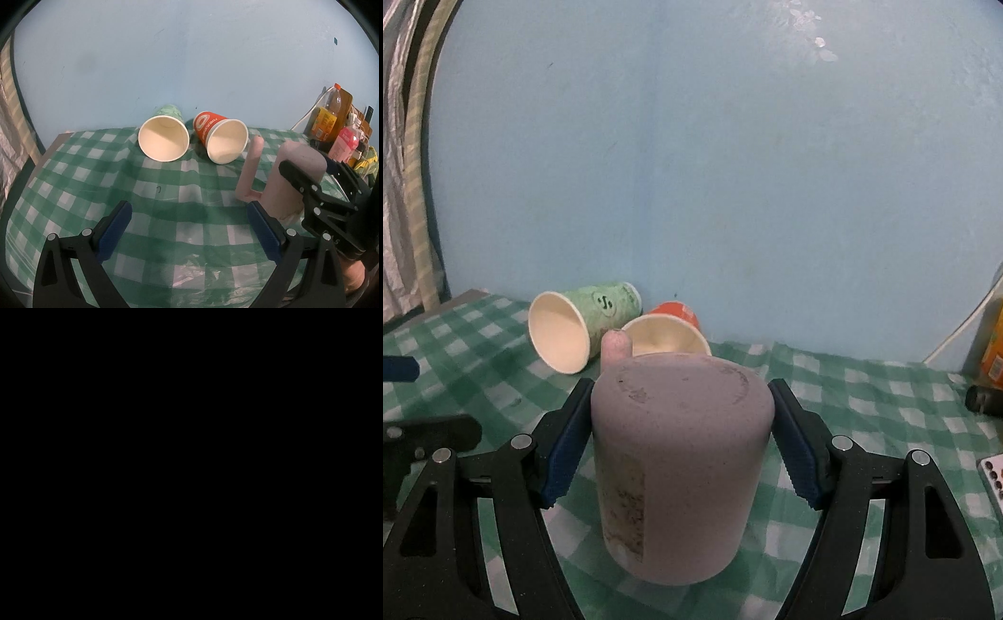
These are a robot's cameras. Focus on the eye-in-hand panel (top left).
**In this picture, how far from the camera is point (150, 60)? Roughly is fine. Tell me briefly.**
10 inches from the camera.

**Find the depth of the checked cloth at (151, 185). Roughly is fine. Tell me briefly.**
Maybe 9 inches.

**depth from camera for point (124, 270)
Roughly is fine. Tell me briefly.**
Roughly 5 inches.

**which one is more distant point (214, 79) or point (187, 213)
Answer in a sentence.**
Point (214, 79) is the farther one.

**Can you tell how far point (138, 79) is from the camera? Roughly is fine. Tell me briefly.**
11 inches, roughly.

